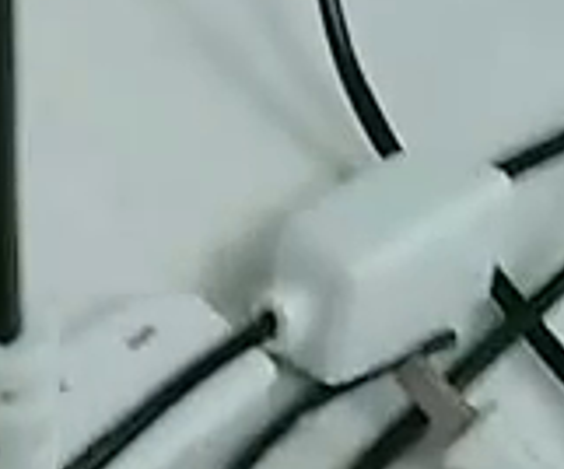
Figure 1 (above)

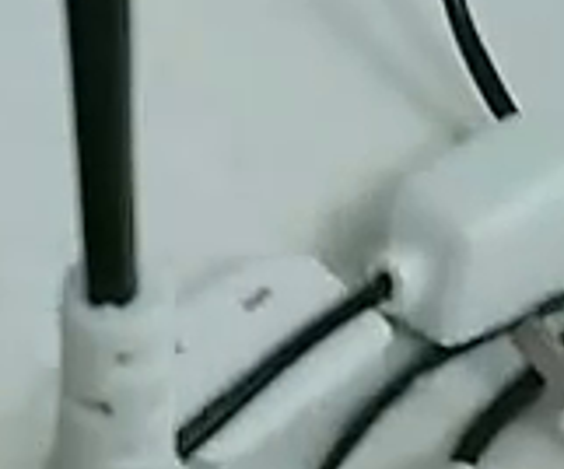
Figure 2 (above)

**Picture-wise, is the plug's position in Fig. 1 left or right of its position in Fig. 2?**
Left

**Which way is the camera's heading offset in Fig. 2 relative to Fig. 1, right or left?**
Left

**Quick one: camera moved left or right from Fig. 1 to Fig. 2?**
Left

